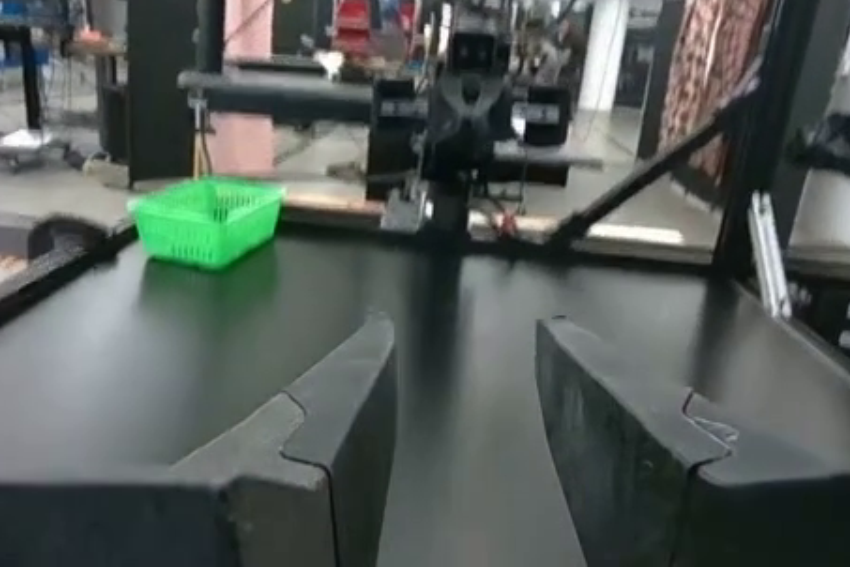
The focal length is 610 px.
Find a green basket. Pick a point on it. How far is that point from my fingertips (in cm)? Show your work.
Where the fingertips would meet: pixel (470, 341), depth ≈ 11.0 cm
Green basket: pixel (190, 222), depth ≈ 61.0 cm
Ahead = object depth − fingertip depth = 61.0 − 11.0 = 50.0 cm
Right of the fingertips ≈ -23.5 cm
Down from the fingertips ≈ -3.2 cm
Straight-line distance = √(ahead² + right² + down²) = √(50.0² + (-23.5)² + (-3.2)²) = 55.3 cm
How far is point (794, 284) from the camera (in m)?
0.761
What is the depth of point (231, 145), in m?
3.391
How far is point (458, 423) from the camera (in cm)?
41.9
